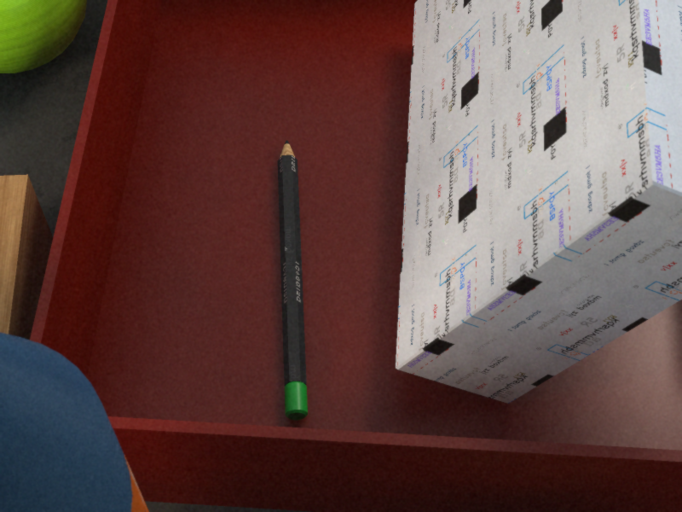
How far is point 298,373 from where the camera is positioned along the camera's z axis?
1.731 feet

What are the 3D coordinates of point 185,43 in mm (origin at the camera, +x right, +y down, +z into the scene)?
(-81, -110, 639)

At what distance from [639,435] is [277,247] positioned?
0.602 ft

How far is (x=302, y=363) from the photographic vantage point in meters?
0.53

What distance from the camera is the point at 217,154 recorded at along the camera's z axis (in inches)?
23.65

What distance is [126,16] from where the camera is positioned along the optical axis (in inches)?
22.72

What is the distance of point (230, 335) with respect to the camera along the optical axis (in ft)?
1.80

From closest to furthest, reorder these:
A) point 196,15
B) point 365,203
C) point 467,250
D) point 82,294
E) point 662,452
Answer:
point 662,452
point 467,250
point 82,294
point 365,203
point 196,15

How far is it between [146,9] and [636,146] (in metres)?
0.31

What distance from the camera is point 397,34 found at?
64.0cm

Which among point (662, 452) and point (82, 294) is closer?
point (662, 452)

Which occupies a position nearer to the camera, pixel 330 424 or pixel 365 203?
pixel 330 424

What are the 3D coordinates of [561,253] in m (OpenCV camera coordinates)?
(0.076, -0.001, 0.422)

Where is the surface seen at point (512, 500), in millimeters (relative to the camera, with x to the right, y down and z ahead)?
(67, 96, 480)

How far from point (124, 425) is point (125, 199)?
0.551 feet

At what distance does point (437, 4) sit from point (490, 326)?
0.19 metres

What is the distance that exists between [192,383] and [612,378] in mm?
183

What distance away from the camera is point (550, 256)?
42.5cm

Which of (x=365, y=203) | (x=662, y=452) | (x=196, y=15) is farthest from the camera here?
(x=196, y=15)

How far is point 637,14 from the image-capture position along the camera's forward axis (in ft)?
1.38

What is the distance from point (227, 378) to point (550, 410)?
0.462 ft

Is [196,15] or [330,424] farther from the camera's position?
[196,15]

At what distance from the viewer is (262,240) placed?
574mm
